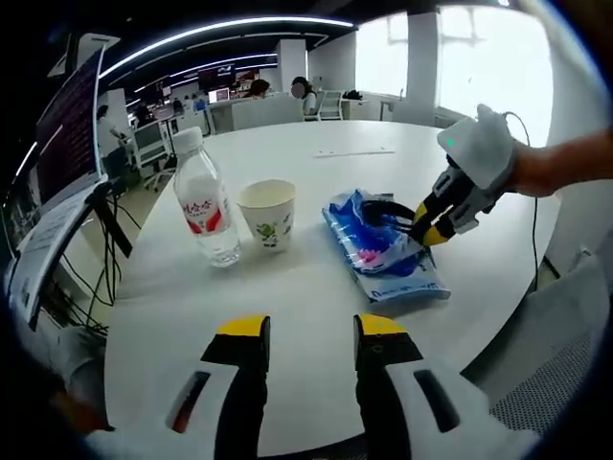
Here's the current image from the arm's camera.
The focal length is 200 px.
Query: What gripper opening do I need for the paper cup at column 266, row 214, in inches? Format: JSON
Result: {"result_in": 2.5}
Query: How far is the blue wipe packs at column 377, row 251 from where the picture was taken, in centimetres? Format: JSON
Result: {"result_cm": 24.4}
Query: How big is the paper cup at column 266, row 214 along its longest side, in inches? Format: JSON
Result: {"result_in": 3.5}
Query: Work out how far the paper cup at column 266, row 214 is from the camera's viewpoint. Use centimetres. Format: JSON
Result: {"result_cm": 22.5}
